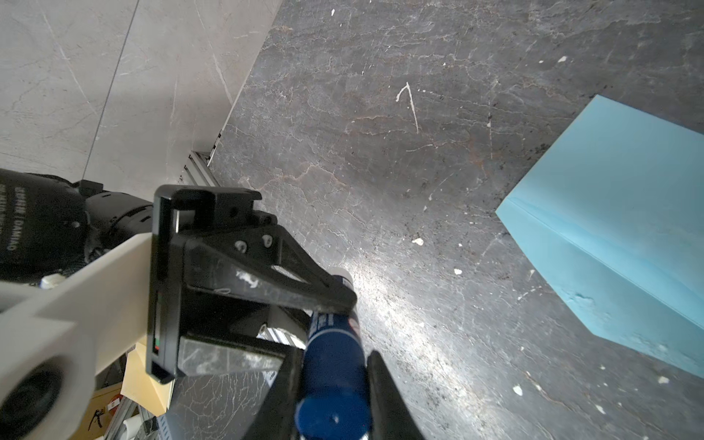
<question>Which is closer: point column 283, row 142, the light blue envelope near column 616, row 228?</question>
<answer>light blue envelope near column 616, row 228</answer>
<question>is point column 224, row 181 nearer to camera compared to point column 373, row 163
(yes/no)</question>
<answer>No.</answer>
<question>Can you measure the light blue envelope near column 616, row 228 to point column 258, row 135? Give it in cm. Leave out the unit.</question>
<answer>50.8</answer>
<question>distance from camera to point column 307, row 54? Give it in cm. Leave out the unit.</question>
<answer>43.3</answer>
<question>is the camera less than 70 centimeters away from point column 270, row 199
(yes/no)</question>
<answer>Yes.</answer>
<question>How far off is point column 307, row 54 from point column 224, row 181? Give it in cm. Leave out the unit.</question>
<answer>29.1</answer>
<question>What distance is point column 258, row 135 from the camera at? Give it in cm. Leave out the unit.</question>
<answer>48.7</answer>
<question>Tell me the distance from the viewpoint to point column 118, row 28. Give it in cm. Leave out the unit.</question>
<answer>43.0</answer>
